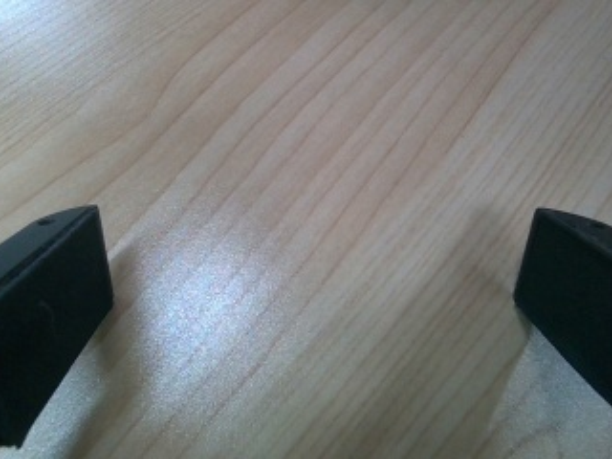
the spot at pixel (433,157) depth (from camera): 4.5 inches
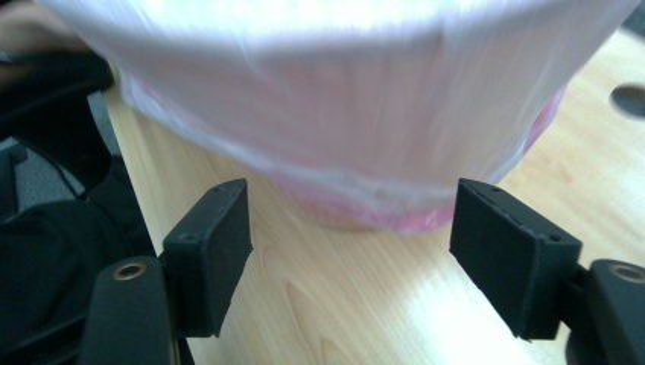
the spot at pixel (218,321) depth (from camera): 3.0 inches
